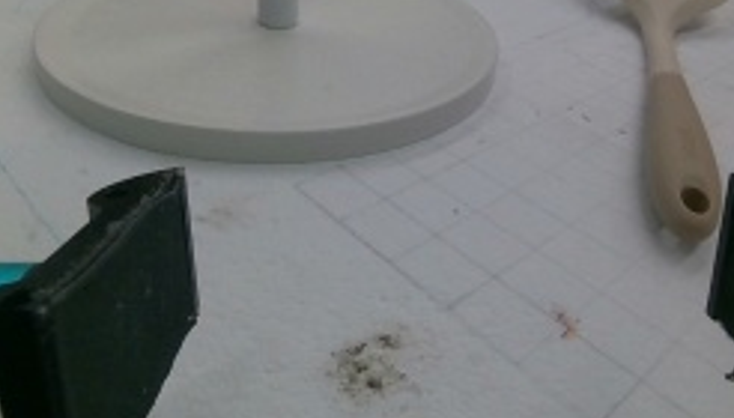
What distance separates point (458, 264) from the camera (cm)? Roughly 18.8 cm
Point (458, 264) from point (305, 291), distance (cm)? Roughly 4.5 cm
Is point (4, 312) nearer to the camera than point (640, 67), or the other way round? Point (4, 312)
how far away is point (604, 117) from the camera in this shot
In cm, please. Roughly 27.1 cm
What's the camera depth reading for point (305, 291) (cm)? Roughly 17.6 cm
